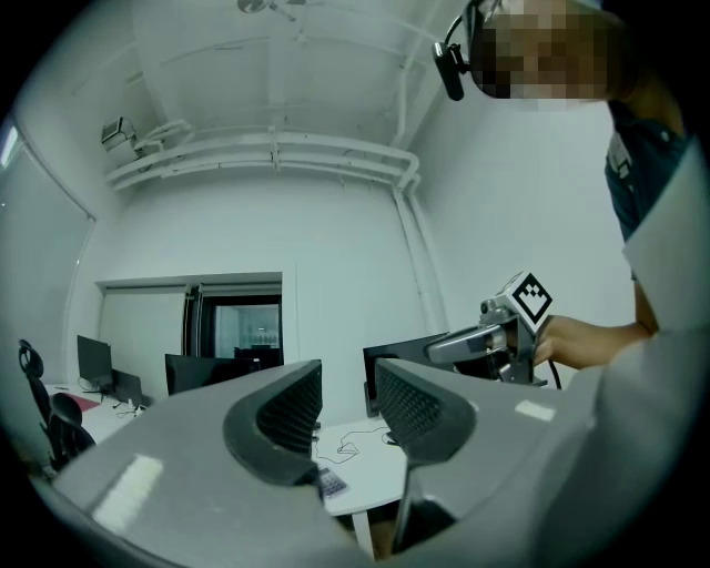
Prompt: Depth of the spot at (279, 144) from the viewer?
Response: approximately 116.0 centimetres

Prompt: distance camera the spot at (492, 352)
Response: approximately 16.4 centimetres

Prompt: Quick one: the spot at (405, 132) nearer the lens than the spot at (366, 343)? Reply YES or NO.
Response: NO

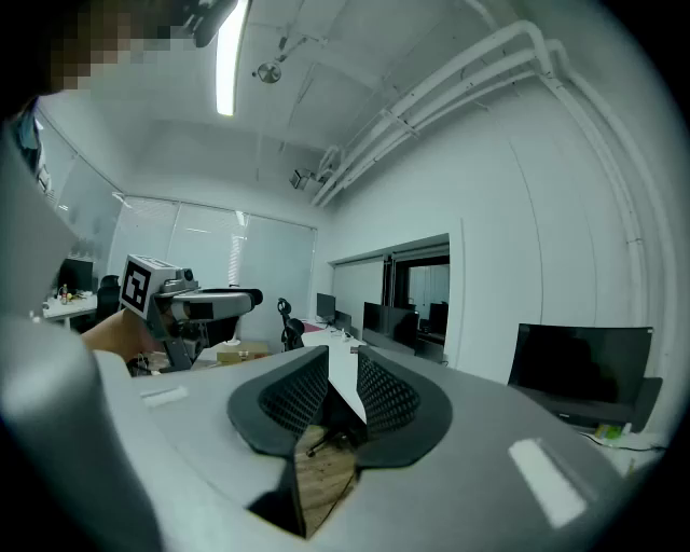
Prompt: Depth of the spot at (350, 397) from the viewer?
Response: approximately 75.0 centimetres

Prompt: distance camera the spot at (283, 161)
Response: approximately 260.1 centimetres

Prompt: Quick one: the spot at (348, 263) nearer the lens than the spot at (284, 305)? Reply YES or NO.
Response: NO

